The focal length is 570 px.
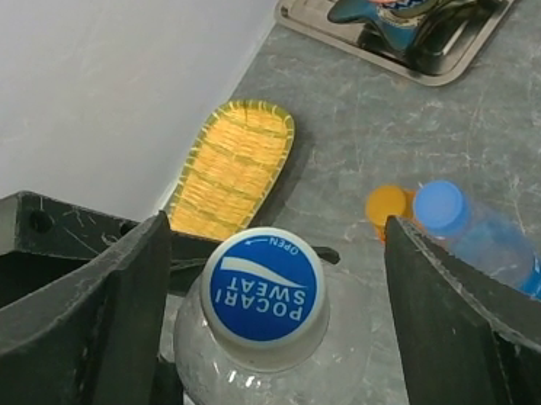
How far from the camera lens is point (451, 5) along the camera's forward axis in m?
0.642

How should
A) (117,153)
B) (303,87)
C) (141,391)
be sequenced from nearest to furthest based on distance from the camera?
(141,391) < (303,87) < (117,153)

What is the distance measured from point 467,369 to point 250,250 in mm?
63

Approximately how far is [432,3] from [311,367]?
0.586 m

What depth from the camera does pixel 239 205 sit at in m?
0.730

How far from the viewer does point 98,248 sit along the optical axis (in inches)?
7.96

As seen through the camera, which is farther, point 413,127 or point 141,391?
point 413,127

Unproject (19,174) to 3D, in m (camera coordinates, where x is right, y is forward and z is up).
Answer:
(-0.329, 0.753, 0.037)

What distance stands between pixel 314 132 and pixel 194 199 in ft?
0.615

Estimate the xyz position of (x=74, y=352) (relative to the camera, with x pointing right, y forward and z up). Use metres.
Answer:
(-0.027, 0.082, -0.021)

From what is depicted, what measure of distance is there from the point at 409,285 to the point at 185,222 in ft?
2.169

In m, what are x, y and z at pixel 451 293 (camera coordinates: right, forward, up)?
(0.029, 0.093, -0.015)

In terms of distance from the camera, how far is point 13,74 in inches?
27.55

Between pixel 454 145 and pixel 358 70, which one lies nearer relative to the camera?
pixel 454 145

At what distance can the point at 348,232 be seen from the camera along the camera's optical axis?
64.2 cm

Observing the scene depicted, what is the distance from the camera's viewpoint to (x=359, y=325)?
7.11 inches

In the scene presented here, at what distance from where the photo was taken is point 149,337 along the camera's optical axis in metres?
0.125

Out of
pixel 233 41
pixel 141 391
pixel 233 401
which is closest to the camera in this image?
pixel 141 391

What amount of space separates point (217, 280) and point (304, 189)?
0.570m

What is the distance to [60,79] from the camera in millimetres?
740

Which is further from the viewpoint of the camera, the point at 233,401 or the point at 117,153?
the point at 117,153

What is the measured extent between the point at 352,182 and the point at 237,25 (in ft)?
1.227

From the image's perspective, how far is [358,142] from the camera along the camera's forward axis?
26.69 inches
